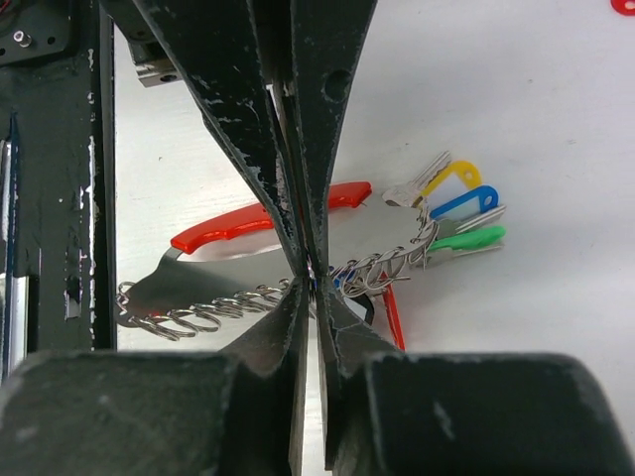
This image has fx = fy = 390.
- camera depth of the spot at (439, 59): 9.3 inches
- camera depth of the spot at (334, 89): 4.0 inches
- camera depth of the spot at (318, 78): 3.8 inches
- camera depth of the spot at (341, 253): 8.8 inches
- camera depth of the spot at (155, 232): 9.7 inches
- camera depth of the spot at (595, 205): 8.2 inches
